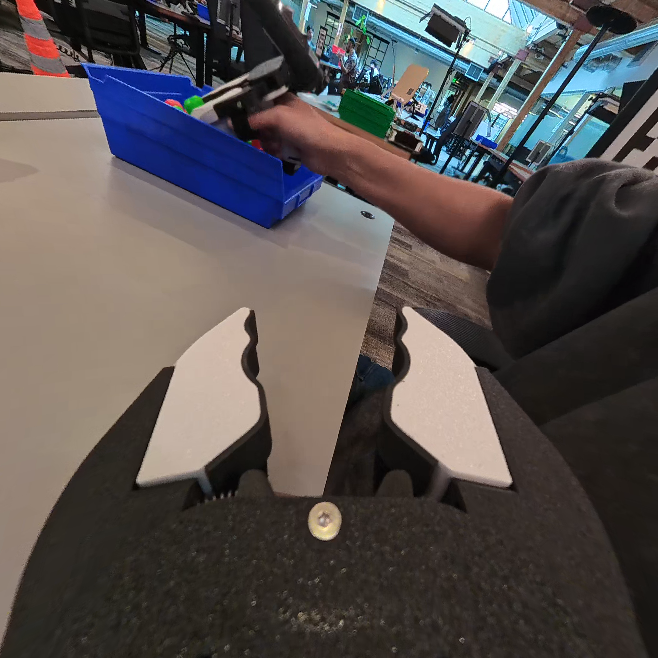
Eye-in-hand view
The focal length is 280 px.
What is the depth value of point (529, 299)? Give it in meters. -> 0.315 m
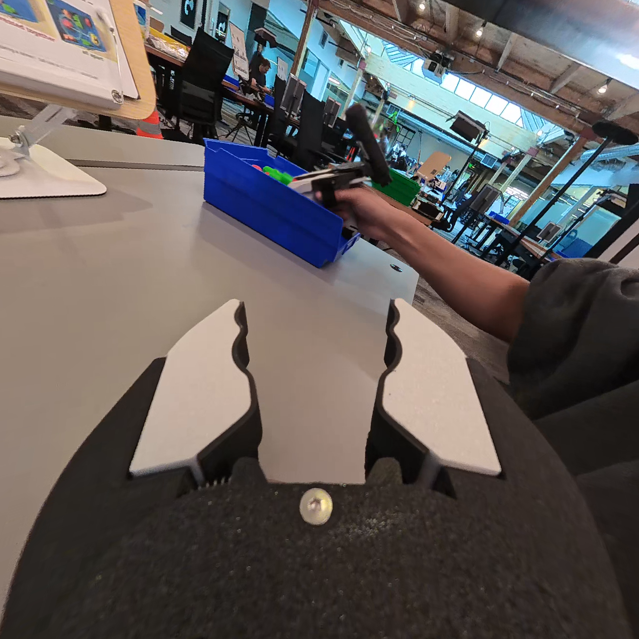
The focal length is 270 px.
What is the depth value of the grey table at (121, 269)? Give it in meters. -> 0.294 m
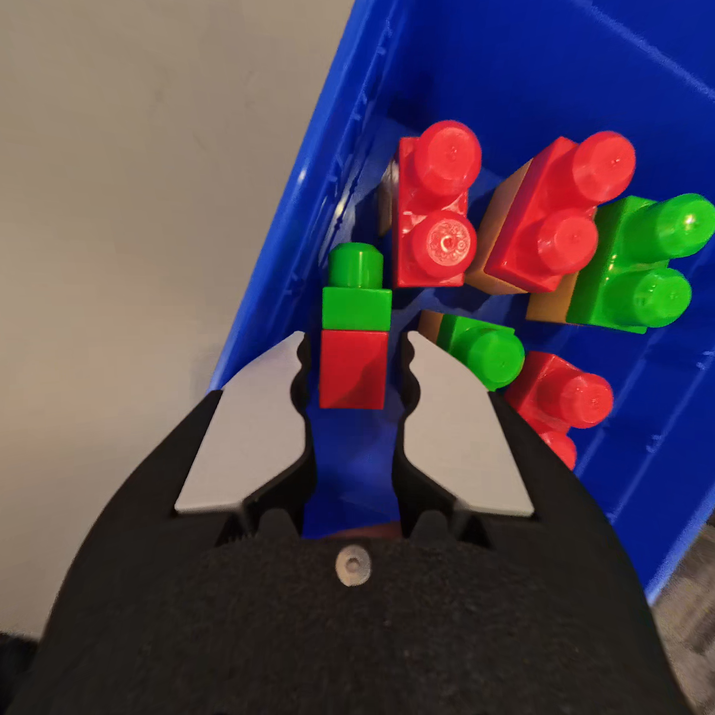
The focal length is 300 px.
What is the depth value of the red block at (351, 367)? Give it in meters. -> 0.141 m
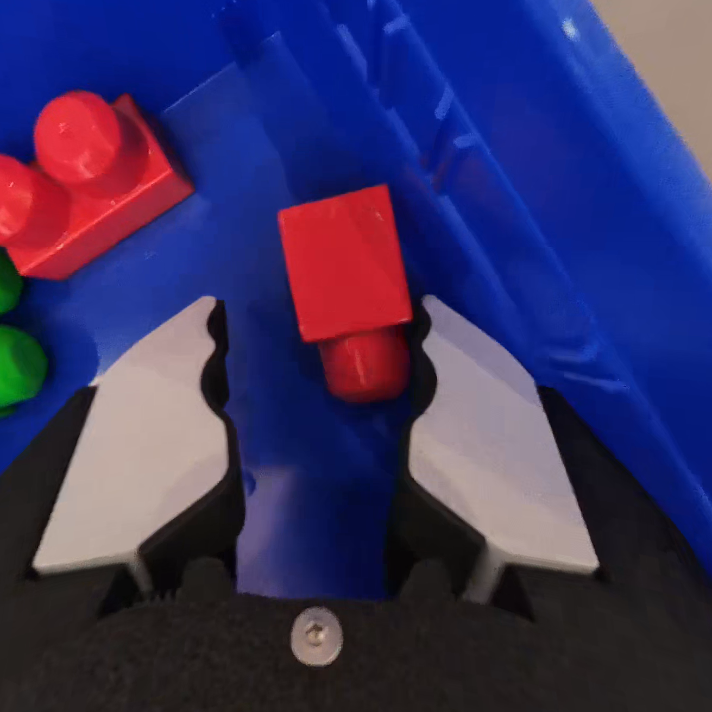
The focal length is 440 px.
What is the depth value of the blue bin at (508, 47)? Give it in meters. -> 0.054 m
